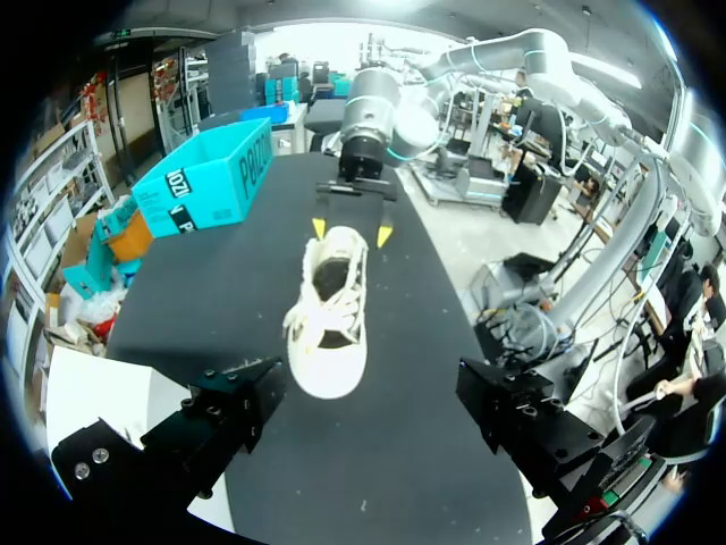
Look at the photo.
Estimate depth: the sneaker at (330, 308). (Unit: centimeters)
The sneaker at (330, 308) sits 25.9 centimeters from the camera.
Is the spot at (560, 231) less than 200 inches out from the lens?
Yep.
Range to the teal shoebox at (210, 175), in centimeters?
Seen from the camera, the teal shoebox at (210, 175) lies at a depth of 36.6 centimeters.
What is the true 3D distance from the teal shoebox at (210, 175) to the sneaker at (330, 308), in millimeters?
The Euclidean distance from the teal shoebox at (210, 175) to the sneaker at (330, 308) measures 375 millimeters.
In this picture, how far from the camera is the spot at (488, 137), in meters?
Looking through the camera, the spot at (488, 137) is about 1.811 meters away.
